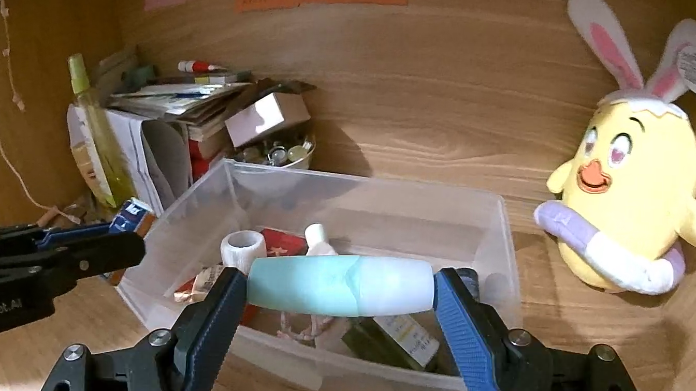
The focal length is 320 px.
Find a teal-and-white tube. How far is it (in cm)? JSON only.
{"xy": [341, 286], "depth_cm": 11.2}
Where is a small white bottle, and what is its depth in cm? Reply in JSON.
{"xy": [318, 242], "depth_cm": 28.1}
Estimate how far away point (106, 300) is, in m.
0.245
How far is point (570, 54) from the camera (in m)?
0.239
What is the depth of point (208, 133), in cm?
33.4
